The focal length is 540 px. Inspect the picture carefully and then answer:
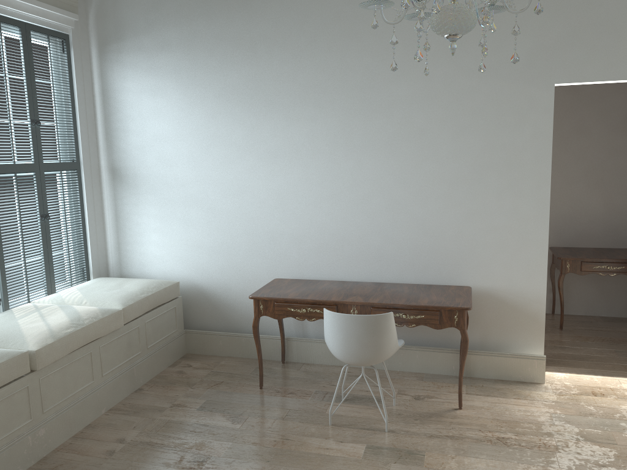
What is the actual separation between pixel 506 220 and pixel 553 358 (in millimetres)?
1242

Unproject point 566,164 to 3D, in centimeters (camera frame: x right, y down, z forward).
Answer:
(235, -66, 503)

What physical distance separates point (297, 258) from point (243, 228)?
1.62ft

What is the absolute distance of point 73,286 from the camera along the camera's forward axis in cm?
414

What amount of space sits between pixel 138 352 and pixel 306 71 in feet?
7.64

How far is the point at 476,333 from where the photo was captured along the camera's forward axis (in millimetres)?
3882

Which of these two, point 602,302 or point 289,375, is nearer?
point 289,375

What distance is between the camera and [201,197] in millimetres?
4306

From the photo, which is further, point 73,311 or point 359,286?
point 359,286

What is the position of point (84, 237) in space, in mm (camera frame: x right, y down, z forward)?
(-1834, 17, 4344)

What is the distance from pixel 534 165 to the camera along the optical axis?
3612mm

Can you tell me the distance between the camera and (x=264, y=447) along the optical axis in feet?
9.81

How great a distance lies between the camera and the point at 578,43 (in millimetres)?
3433

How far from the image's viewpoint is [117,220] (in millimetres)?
4548

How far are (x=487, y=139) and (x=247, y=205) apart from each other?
5.99 ft

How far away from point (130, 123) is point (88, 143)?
0.39 metres

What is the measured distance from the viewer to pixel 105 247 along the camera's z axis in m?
4.62

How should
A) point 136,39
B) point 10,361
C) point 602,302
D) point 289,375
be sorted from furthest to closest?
point 602,302 → point 136,39 → point 289,375 → point 10,361

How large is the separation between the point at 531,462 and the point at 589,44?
253 centimetres

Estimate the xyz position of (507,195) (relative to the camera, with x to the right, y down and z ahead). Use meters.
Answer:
(1.32, -0.27, 3.68)

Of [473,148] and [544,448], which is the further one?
[473,148]

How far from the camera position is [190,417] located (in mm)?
3352

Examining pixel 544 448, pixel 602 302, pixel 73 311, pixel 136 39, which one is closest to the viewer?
pixel 544 448
